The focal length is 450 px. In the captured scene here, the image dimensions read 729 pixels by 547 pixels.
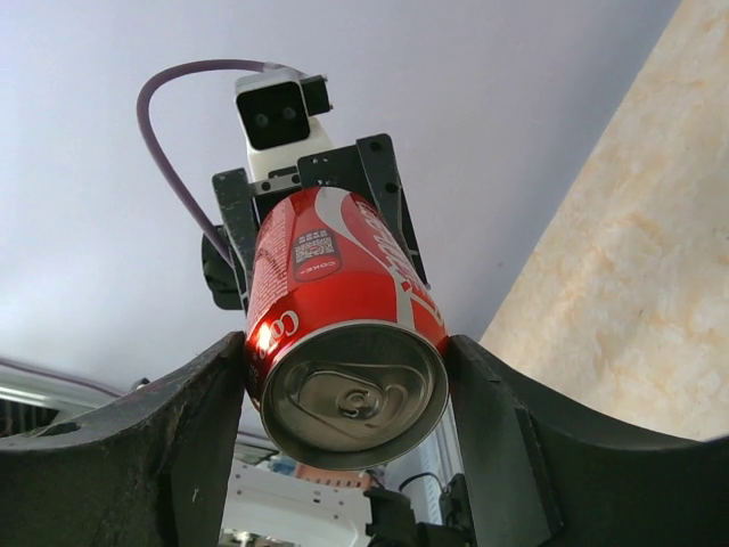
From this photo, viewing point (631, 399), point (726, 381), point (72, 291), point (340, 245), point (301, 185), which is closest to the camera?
point (340, 245)

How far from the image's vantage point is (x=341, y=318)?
0.368 ft

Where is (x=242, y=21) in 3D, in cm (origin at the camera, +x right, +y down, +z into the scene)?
(-14.1, -29.6, 51.1)

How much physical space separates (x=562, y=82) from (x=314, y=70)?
30.4 centimetres

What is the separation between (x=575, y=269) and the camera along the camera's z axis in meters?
0.500

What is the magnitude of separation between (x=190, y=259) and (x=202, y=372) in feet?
2.020

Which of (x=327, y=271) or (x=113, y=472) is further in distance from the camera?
(x=327, y=271)

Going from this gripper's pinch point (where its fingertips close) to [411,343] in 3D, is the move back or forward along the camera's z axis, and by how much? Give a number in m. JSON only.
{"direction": "back", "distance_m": 0.030}

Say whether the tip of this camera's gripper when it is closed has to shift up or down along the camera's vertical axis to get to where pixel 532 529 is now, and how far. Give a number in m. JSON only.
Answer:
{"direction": "down", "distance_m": 0.024}

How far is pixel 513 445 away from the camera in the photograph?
8.7 cm

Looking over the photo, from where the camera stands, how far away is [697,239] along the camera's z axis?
14.07 inches

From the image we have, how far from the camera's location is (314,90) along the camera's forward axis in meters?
0.282

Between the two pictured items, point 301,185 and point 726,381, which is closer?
point 301,185

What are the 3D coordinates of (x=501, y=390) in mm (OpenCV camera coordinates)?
(29, 24, 96)

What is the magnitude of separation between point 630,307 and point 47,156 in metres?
0.718

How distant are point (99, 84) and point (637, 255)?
0.632 metres

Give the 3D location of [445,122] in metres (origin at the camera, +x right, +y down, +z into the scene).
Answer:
(0.105, -0.199, 0.574)

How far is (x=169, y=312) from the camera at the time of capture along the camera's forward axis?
73.3 centimetres

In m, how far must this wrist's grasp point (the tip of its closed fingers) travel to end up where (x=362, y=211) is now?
0.051

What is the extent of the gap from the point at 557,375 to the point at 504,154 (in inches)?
11.52

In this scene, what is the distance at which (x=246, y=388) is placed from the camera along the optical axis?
0.129m

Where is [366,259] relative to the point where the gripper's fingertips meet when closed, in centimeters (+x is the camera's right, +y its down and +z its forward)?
(0.4, -2.5, -1.7)

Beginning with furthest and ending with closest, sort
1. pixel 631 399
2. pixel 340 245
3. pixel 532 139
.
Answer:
pixel 532 139
pixel 631 399
pixel 340 245

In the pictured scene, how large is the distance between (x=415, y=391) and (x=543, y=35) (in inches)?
21.29

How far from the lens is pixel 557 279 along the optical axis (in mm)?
528

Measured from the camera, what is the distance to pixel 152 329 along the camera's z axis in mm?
753

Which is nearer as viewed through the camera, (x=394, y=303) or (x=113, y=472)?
(x=113, y=472)
